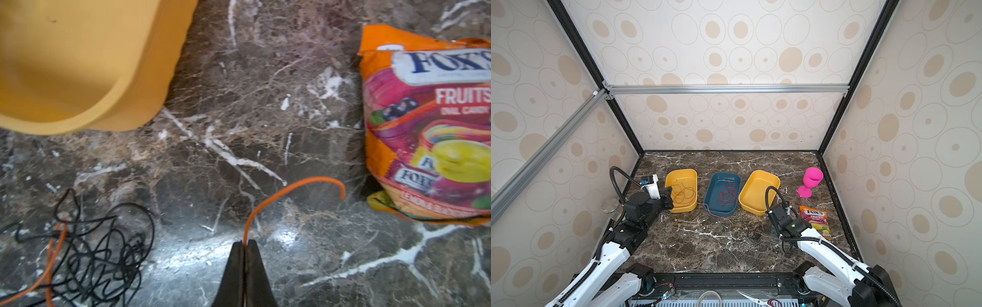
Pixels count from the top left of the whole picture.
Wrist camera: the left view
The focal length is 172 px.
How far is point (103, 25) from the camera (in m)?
0.149
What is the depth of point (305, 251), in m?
0.152
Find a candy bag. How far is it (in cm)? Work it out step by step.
Location: (430, 127)
Opposite edges: (424, 36), (424, 219)
Size in the image = 219 - 36 = 183 px
True size ≈ 14.3 cm
Distance from the camera = focal length × true size / size in the image = 172 × 14.3 / 183 = 13.4 cm
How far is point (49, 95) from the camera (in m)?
0.144
